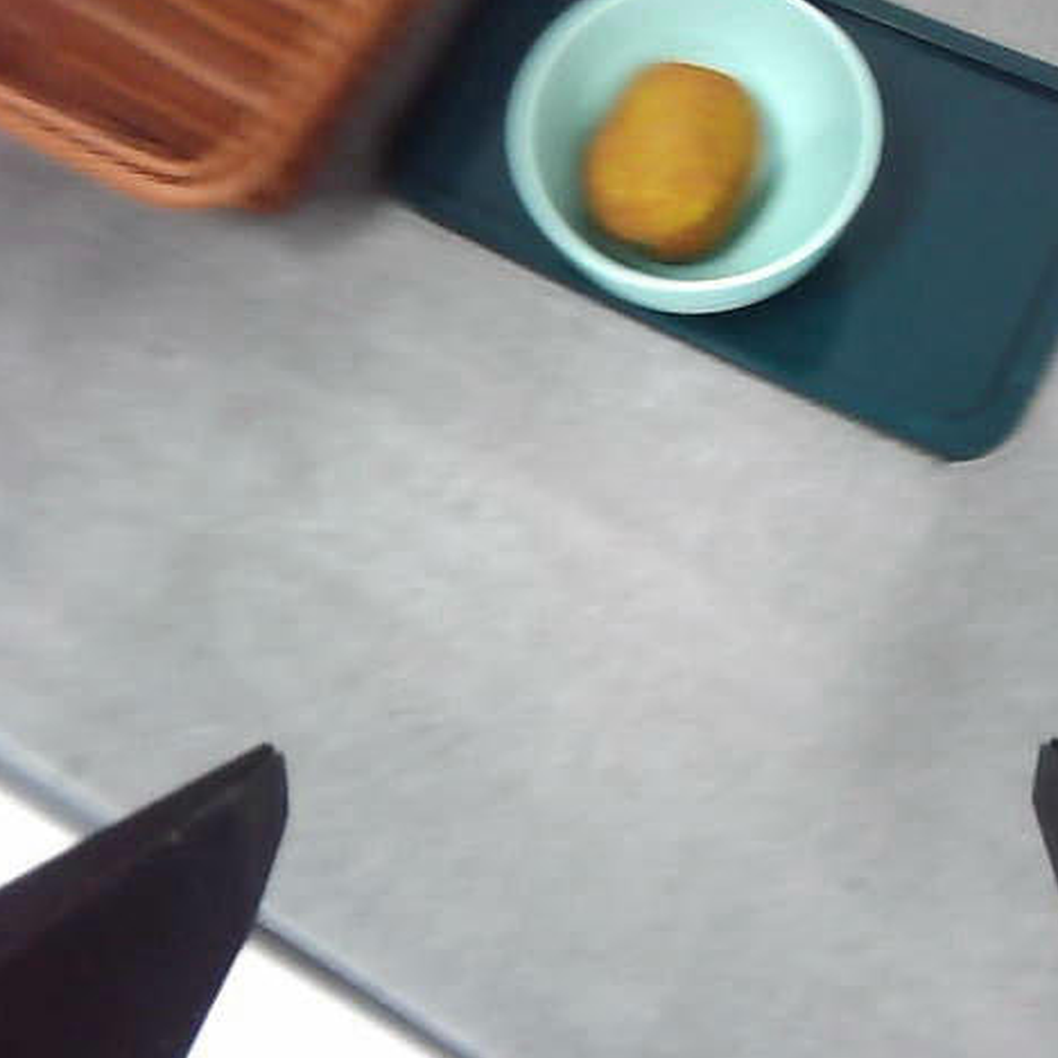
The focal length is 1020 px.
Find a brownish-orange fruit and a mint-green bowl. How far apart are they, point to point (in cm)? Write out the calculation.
Brownish-orange fruit: at (672, 159), depth ≈ 35.3 cm
Mint-green bowl: at (826, 102), depth ≈ 36.1 cm
Difference in the image plane ≈ 5.9 cm
Depth difference = 36.1 - 35.3 = 0.8 cm
Straight-line distance = √(difference in the image plane² + depth difference²) = √(5.9² + 0.8²) = 6.0 cm
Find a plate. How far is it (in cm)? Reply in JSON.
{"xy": [982, 283], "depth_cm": 38.2}
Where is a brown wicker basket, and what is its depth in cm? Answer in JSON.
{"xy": [168, 84], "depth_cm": 41.9}
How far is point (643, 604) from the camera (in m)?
0.36
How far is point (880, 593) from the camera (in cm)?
36.0
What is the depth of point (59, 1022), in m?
0.08
